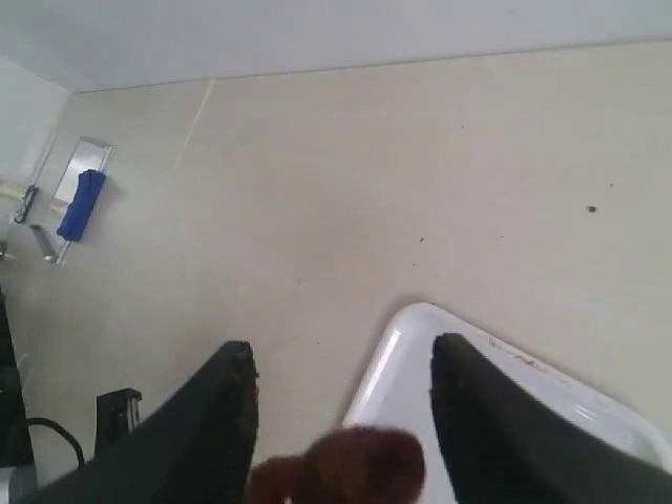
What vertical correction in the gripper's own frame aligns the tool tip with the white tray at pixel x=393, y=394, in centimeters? 15.7 cm down
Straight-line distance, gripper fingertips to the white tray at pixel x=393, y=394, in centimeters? About 25.5 cm
